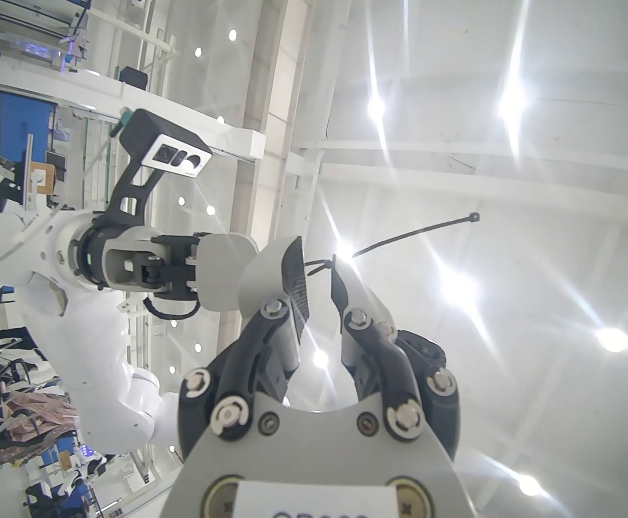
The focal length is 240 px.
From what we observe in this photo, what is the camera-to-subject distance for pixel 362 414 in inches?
2.38

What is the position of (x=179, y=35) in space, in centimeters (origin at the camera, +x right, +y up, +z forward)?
(-261.9, 419.6, 405.7)

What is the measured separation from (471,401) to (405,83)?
12.522 ft

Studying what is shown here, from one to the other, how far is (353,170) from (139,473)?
6860 mm

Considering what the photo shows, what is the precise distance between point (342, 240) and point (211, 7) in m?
4.730

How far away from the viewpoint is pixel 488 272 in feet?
7.987

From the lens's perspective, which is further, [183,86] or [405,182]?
[183,86]

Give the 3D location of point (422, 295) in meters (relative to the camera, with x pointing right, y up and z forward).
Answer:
(1.356, -0.474, 3.057)

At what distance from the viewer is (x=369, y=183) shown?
3.525 metres

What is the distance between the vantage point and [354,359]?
8.6 cm

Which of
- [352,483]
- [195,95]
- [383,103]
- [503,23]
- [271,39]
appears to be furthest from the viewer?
[195,95]

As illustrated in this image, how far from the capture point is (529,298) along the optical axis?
2135 millimetres

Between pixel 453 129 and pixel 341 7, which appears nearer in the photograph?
pixel 453 129

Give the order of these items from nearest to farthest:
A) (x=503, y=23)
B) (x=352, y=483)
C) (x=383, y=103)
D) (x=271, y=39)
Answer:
(x=352, y=483) → (x=503, y=23) → (x=383, y=103) → (x=271, y=39)

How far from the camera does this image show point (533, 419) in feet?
6.699

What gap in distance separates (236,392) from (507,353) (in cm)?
306.2

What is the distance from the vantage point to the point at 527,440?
2.071 metres

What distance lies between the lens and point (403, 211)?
3.232 m

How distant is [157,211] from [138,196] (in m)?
6.259

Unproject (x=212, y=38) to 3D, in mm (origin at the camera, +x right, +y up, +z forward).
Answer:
(-1876, 3888, 3859)

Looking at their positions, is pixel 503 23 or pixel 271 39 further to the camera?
pixel 271 39

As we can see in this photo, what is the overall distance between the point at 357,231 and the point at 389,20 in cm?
276.0

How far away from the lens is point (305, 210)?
175.18 inches
